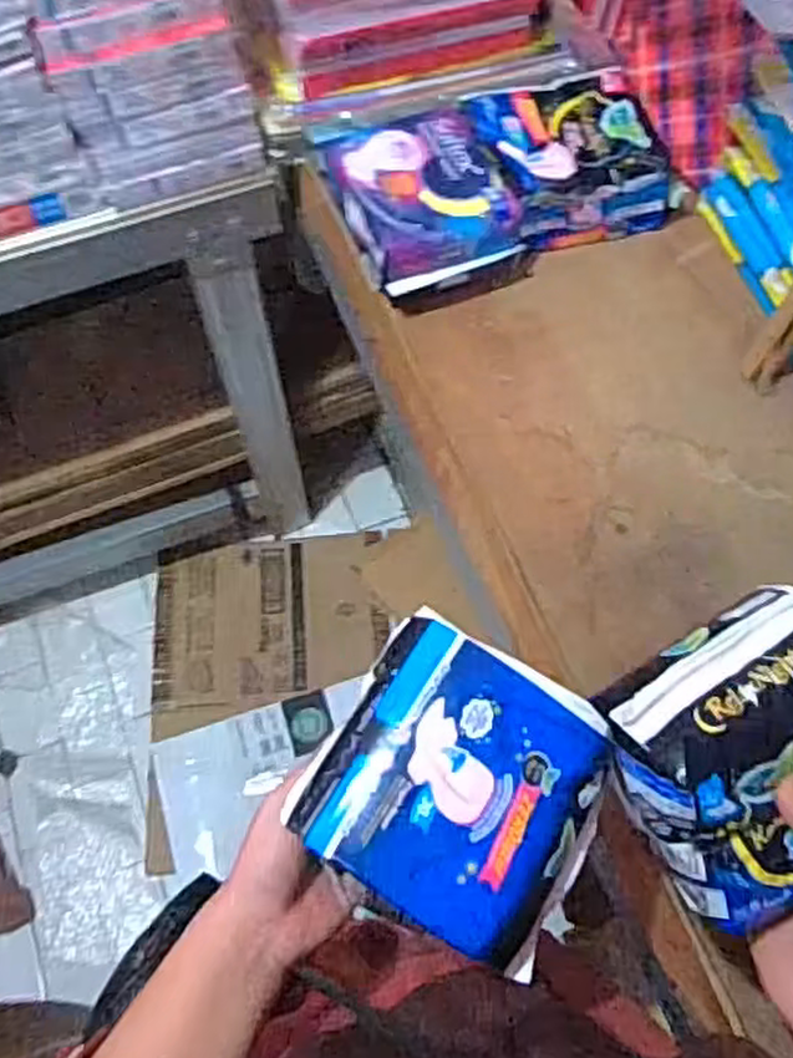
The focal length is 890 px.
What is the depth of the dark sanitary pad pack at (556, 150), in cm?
88.8
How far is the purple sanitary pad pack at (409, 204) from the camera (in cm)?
86.2
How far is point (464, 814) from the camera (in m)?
0.389
